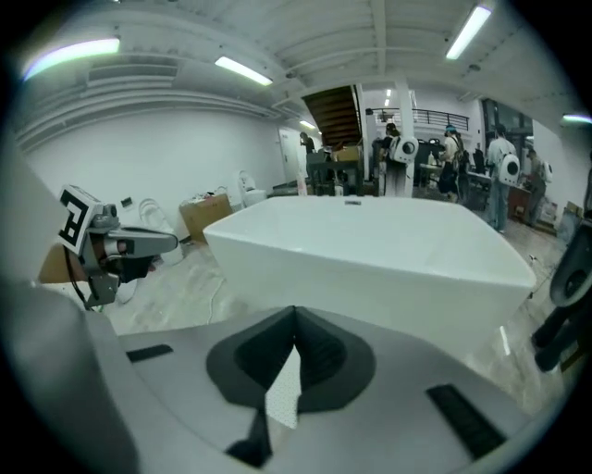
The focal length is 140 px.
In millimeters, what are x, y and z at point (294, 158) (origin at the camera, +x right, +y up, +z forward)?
(-110, 3227, 5252)

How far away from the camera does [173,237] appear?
1.579m

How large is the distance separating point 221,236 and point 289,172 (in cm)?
504.0

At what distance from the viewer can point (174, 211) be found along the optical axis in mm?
2018

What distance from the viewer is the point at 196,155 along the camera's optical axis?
2.178m

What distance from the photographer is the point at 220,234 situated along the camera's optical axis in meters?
0.649

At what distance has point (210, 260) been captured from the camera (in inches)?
61.90

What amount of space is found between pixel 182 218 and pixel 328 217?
2.691 m

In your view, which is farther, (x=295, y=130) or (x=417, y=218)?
(x=295, y=130)

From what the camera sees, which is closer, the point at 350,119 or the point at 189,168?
the point at 189,168

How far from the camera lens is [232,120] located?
2.652m

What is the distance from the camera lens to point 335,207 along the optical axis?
0.893 metres

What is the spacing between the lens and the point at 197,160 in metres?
2.225

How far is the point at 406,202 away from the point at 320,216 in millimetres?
554

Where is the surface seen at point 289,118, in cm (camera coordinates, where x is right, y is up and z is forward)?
(-29.7, 432.2, 412.0)

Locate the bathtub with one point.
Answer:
(370, 249)

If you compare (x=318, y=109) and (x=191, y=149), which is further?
(x=318, y=109)

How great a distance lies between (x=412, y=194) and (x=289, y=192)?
10.456ft
